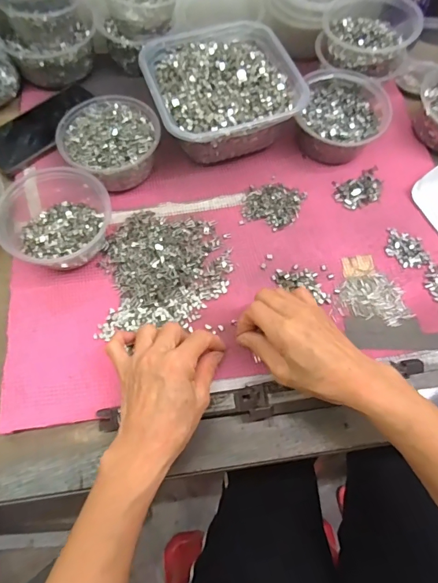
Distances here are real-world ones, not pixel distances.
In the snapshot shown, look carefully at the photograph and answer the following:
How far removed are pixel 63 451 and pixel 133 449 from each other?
108mm

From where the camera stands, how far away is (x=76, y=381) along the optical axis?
394mm

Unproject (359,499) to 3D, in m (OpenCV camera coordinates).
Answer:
(0.191, 0.283, 0.546)

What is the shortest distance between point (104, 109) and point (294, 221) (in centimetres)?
26.0

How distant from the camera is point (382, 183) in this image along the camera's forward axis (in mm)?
499

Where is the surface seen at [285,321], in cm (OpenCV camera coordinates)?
(5.6, 2.6, 34.2)

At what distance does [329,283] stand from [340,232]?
0.071 metres

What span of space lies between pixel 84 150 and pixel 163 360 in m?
0.266

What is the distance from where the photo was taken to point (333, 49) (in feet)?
1.653

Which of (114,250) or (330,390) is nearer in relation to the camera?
(330,390)

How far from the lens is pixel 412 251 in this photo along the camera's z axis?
454 millimetres

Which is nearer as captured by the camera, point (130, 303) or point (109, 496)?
point (109, 496)

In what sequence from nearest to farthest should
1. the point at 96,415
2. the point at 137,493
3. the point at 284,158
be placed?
1. the point at 137,493
2. the point at 96,415
3. the point at 284,158

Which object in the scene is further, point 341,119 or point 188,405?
point 341,119

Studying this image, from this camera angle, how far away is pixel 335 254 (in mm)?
459

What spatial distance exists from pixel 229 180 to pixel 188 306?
181 millimetres

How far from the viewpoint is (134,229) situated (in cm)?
46.0

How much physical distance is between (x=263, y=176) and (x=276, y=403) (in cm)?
27.9

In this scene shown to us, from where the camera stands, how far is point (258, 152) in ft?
1.707

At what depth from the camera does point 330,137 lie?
0.464m

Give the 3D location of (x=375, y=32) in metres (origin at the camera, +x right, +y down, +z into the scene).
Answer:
(0.192, -0.318, 0.492)

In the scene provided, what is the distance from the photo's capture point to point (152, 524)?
0.958 metres

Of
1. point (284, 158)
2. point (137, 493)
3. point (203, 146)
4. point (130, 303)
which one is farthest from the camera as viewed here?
point (284, 158)
